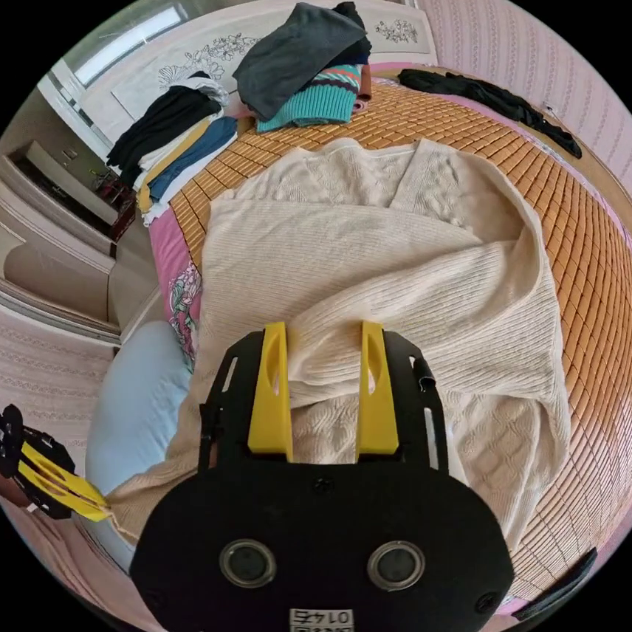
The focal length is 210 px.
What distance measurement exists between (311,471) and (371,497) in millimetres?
17

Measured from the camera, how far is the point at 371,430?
0.199ft

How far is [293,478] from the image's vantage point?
0.144ft

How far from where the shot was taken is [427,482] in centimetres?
3.9

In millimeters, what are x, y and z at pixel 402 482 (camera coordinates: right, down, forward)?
(23, 44, 41)

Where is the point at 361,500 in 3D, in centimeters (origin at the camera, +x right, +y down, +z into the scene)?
(1.1, 4.6, 3.8)

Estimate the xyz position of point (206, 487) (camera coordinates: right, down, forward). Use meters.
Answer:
(-0.031, 0.047, 0.040)

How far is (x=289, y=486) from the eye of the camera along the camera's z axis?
0.137 feet

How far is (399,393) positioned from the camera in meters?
0.072

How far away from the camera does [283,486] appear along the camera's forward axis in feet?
0.138

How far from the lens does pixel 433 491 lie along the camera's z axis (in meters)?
0.037

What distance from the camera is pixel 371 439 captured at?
0.190 feet

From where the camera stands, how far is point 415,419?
0.062 metres
